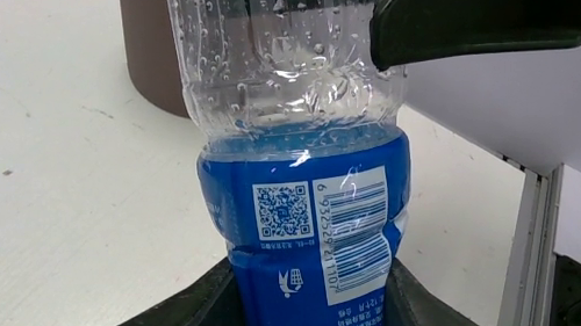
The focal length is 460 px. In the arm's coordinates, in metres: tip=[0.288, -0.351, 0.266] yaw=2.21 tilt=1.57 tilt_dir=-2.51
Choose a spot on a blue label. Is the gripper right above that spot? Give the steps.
Blue label: pixel (310, 232)
Where the gripper would land: (315, 265)
Offset right in the picture ≈ -0.012 m
Offset up in the picture ≈ -0.015 m (as if seen from straight overhead; perspective puts the point's pixel above the landing spot)
Picture right, in the arm's axes = (cos(yaw), sin(yaw)) = (cos(2.21), sin(2.21)) = (-0.597, 0.803)
Picture up, in the arm's axes = (-sin(yaw), cos(yaw)) = (-0.803, -0.597)
Move = offset right * picture right + offset up * picture up = -0.012 * (-0.597, 0.803) + (-0.015) * (-0.803, -0.597) = (0.019, -0.001) m
Target = tip + move = (0.288, -0.351) + (0.019, -0.001) = (0.307, -0.352) m
Distance to move = sqrt(0.019^2 + (-0.001)^2) = 0.019 m
Lined up (within 0.02 m)? 0.019 < 0.02, so yes
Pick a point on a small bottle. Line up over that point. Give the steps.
Small bottle: pixel (306, 157)
Where the gripper would land: (315, 265)
Offset right in the picture ≈ -0.017 m
Offset up in the picture ≈ -0.005 m (as if seen from straight overhead; perspective puts the point's pixel above the landing spot)
Picture right, in the arm's axes = (cos(yaw), sin(yaw)) = (cos(2.21), sin(2.21)) = (-0.597, 0.803)
Picture up, in the arm's axes = (-sin(yaw), cos(yaw)) = (-0.803, -0.597)
Move = offset right * picture right + offset up * picture up = -0.017 * (-0.597, 0.803) + (-0.005) * (-0.803, -0.597) = (0.014, -0.011) m
Target = tip + move = (0.288, -0.351) + (0.014, -0.011) = (0.302, -0.362) m
Distance to move = sqrt(0.014^2 + (-0.011)^2) = 0.018 m
Lined up before the move (within 0.02 m)? 0.018 < 0.02, so yes
